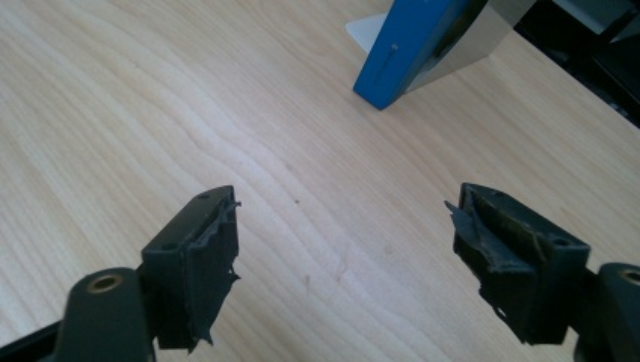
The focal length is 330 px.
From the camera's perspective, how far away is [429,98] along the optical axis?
0.881 ft

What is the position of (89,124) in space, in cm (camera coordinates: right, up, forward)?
(-12.3, 3.0, 17.5)

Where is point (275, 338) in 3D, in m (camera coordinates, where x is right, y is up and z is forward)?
(-0.021, -0.074, 0.153)

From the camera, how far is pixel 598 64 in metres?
0.969

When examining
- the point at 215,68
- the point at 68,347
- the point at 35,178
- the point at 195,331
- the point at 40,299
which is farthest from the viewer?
the point at 215,68

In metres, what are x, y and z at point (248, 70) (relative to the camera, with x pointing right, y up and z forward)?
(-0.049, 0.077, 0.226)

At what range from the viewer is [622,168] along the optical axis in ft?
0.988

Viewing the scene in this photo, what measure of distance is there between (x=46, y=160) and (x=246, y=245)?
0.106 metres

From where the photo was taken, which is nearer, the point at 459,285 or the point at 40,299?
the point at 40,299

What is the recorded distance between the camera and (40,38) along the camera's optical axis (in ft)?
0.627

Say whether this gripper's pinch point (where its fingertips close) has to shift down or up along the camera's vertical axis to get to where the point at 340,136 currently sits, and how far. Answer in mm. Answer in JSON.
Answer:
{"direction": "up", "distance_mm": 37}

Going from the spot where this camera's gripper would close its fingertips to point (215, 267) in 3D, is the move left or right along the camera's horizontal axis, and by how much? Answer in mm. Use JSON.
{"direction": "left", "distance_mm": 35}

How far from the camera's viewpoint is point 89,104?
7.10 inches

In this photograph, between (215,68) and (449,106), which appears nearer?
(215,68)

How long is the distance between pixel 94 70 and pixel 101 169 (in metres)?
0.069

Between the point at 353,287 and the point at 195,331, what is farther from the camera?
the point at 353,287

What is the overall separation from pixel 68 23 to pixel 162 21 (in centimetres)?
5.4

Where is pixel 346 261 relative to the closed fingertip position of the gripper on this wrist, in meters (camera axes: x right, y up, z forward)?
(0.006, -0.038, 0.069)

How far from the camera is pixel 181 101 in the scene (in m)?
0.199

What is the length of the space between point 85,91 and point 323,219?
0.502 ft

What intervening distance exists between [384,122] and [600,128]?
0.245m

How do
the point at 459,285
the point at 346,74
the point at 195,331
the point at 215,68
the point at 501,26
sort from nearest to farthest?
the point at 195,331, the point at 459,285, the point at 215,68, the point at 346,74, the point at 501,26

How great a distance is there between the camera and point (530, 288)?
0.222 feet

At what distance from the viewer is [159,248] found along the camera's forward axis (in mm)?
66

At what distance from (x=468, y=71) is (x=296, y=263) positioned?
0.247 meters

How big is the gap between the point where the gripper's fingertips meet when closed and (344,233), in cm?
8.1

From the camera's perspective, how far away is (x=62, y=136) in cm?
16.8
